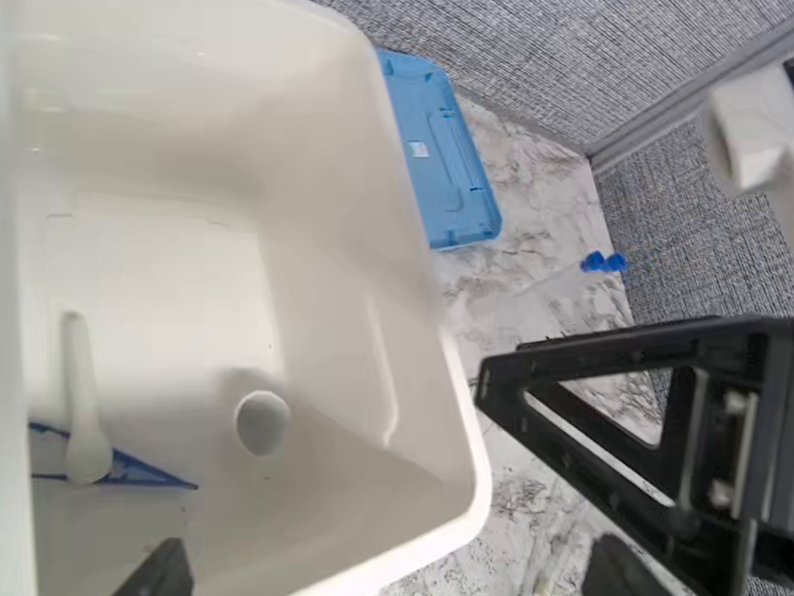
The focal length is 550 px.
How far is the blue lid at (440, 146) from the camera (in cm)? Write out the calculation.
Real size ≈ 23.7 cm
Edges: (414, 56), (468, 242)
Apparent size = sqrt((468 - 414)^2 + (242 - 56)^2) = 194 px
Distance = focal length * real size / apparent size = 550 * 23.7 / 194 = 67.2 cm
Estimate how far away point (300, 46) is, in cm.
39.1
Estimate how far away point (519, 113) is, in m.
0.91
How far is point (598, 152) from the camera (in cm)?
102.0
